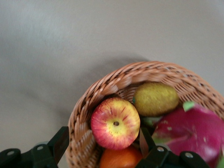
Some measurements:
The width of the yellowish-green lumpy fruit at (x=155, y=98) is 6.6 centimeters.
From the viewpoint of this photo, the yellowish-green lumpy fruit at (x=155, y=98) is 18.7 centimeters away.
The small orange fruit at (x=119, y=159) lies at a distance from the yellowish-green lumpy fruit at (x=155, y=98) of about 9.8 centimeters.
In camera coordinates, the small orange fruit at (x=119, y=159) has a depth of 18.6 centimeters.
